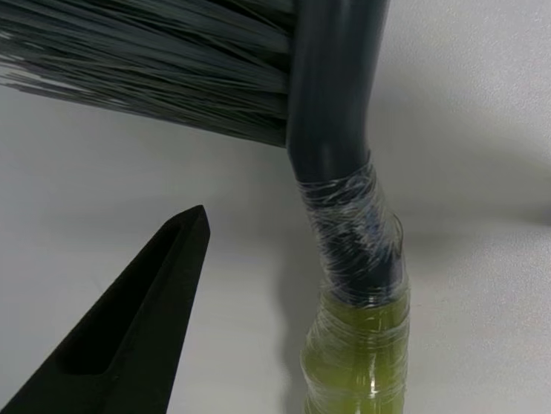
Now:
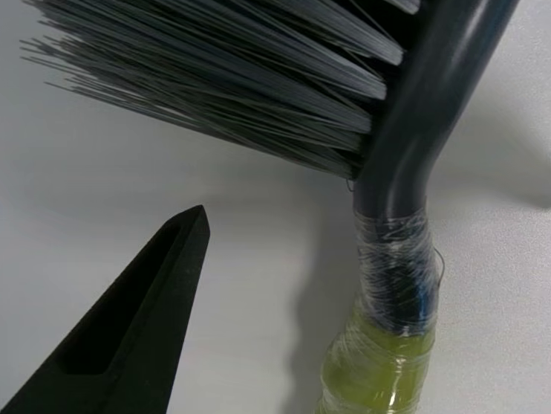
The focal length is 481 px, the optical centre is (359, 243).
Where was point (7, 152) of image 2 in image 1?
out of view
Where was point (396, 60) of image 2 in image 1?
[288, 6]
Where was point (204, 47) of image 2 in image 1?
[101, 21]
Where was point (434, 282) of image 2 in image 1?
[391, 249]
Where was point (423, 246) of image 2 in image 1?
[372, 210]
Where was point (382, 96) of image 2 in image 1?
[284, 49]
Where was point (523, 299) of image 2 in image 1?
[516, 269]
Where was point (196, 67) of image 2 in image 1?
[97, 42]
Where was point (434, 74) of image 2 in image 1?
[328, 14]
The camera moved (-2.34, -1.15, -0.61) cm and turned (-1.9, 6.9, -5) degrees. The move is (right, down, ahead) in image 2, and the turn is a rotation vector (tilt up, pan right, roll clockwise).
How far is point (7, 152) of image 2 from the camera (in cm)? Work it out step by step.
In image 1: out of view, so can't triangulate
Depth by eye ≈ 12.7 cm
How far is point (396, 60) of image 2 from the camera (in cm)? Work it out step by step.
In image 1: (288, 6)
Lens distortion: small
With the camera's turn undone = (288, 6) rotated by (1.9, -6.9, 5) degrees = (248, -28)
Shift in x = 248 − 396 = -148 px
Pixels from centre = 248 − 359 = -111 px
Depth = (focal length × move right − pixels from centre × move ahead) ÷ shift = (481 × (-2.34) − (-111) × (-0.61)) ÷ (-148) = (-1125.54 − 67.71) ÷ (-148) = -1193.25 ÷ (-148) = 8.1 cm
